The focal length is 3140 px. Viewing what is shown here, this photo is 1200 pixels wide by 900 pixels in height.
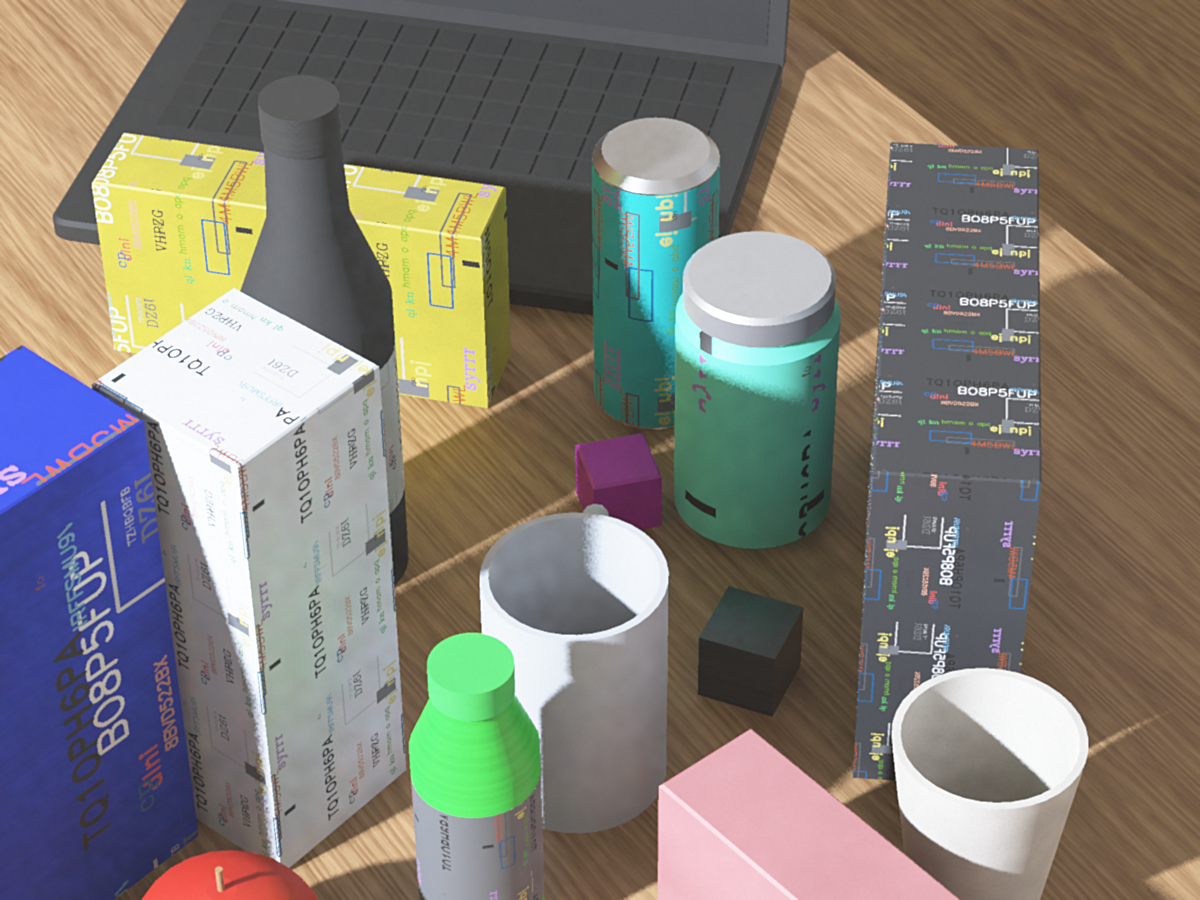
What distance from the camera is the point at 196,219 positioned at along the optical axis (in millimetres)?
1354

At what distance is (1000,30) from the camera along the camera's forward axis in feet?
9.082

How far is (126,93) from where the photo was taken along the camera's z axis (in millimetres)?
1572

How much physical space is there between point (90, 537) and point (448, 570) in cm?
26.5

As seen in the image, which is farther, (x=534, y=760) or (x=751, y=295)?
(x=751, y=295)

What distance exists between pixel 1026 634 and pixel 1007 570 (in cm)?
14.4

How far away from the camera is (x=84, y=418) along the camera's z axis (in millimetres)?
1059

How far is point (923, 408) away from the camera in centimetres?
113.7

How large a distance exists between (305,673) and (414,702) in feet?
0.396

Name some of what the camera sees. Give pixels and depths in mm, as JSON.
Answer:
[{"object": "mug", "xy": [587, 677], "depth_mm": 1139}, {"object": "bottle", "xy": [476, 778], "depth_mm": 1084}]

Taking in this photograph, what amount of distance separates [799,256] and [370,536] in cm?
23.7

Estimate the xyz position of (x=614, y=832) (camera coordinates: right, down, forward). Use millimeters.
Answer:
(5, 145, 1193)

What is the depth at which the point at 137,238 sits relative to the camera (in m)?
1.370

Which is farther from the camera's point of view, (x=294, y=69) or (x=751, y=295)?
(x=294, y=69)

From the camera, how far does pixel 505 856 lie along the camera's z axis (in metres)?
1.111

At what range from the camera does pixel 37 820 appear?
1.111 meters

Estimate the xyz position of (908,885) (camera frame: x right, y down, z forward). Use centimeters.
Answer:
(10.6, 15.0, 108.3)

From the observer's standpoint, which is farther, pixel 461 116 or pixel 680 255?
pixel 461 116
